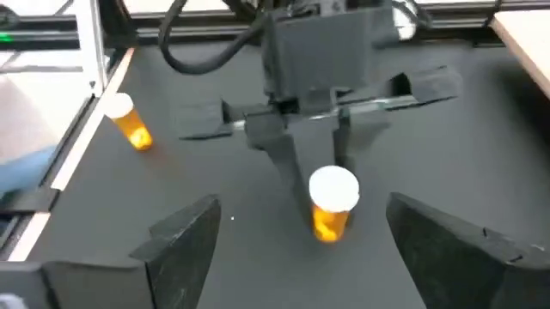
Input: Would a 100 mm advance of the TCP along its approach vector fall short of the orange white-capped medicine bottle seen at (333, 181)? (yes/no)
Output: no
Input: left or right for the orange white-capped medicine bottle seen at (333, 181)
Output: Right, I think.
